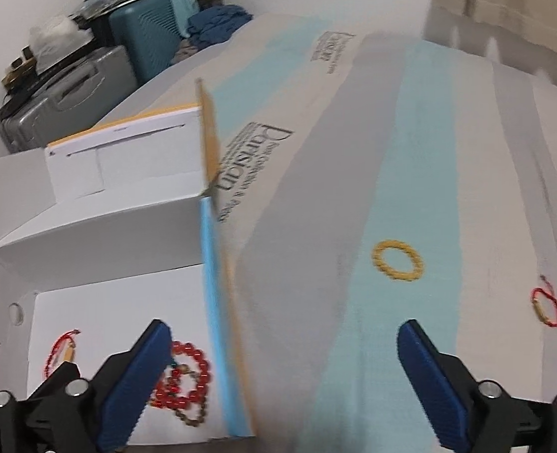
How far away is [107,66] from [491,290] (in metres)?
1.081

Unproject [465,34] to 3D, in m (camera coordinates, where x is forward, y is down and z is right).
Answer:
(0.803, -0.707, 0.666)

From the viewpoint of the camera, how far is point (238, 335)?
33.6cm

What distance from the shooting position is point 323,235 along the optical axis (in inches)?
16.55

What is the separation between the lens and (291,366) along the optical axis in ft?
1.017

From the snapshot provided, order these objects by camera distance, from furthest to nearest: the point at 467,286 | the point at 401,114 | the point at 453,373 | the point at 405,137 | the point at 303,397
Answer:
the point at 401,114 > the point at 405,137 > the point at 467,286 > the point at 303,397 > the point at 453,373

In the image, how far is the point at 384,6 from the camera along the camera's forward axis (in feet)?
2.816

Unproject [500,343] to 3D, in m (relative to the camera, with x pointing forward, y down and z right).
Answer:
(0.294, 0.144, 0.280)

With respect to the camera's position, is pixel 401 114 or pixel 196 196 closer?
pixel 196 196

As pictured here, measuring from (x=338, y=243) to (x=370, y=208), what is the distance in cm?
8.4

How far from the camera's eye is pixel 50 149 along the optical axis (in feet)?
1.517

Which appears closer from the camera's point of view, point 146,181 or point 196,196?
point 196,196

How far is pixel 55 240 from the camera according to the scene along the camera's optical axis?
12.14 inches

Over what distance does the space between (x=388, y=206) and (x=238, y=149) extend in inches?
11.36

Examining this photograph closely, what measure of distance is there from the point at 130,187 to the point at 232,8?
914mm

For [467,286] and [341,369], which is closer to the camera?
[341,369]

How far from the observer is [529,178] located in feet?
1.583

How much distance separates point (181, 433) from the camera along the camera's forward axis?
0.265 meters

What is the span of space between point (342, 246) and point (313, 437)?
0.800 ft

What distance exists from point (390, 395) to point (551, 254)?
0.378 metres

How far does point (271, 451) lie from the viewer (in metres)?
0.253

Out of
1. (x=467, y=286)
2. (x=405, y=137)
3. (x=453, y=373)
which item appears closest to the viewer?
(x=453, y=373)

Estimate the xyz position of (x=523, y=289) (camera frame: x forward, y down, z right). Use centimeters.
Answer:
(33.4, 8.6, 35.4)
